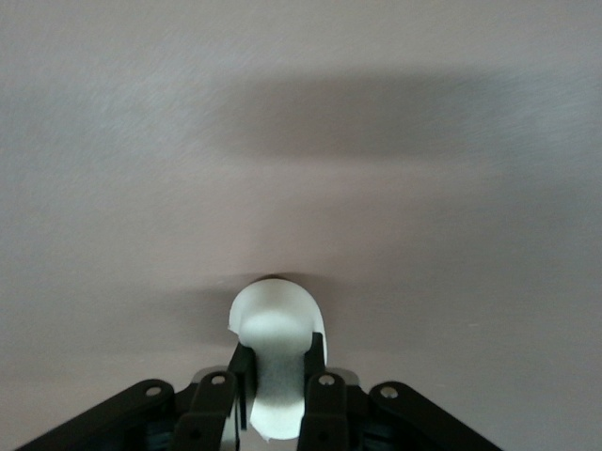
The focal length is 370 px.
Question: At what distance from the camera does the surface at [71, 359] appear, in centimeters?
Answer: 17.8 cm

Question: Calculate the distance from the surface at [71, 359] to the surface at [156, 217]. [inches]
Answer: 3.5 in

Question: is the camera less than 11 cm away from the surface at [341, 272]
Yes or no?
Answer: No

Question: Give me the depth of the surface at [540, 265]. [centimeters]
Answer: 16.5 cm

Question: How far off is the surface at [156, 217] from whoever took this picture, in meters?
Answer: 0.157 m

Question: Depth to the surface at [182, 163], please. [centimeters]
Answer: 15.0 cm

